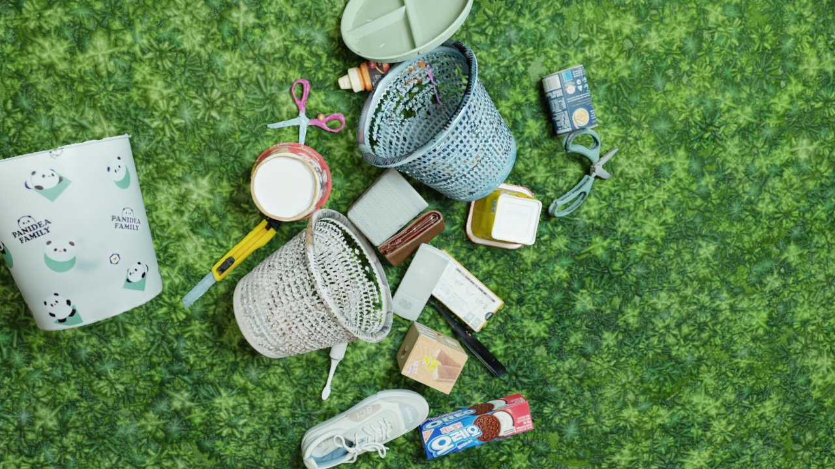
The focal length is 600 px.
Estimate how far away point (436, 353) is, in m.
1.03
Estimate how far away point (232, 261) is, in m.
1.03
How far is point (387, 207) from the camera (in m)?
0.98
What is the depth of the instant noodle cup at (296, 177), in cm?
98.7
